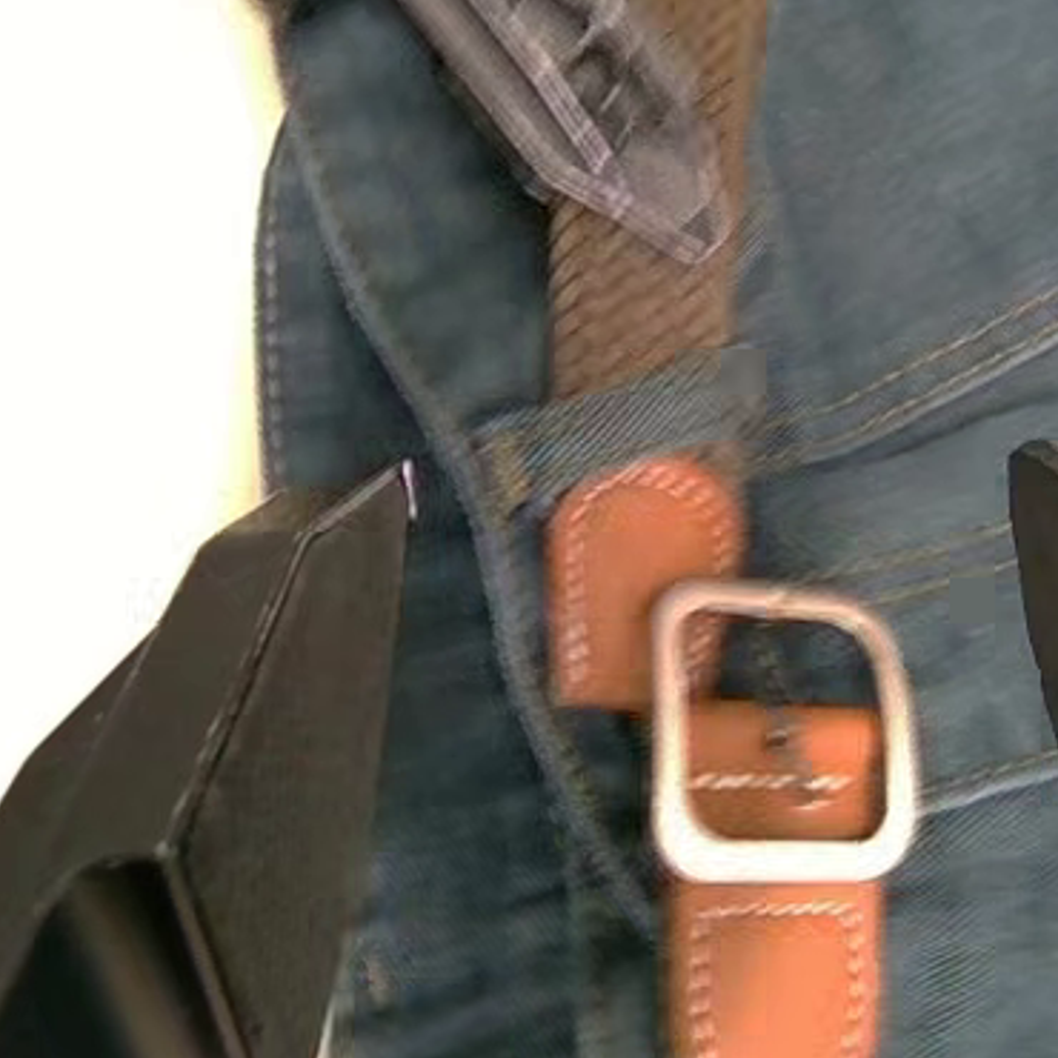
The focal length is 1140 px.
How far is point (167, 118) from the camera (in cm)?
21.7
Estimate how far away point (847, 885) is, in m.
0.132
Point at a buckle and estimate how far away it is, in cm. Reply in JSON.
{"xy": [696, 853], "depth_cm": 12.9}
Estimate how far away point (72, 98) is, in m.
0.219
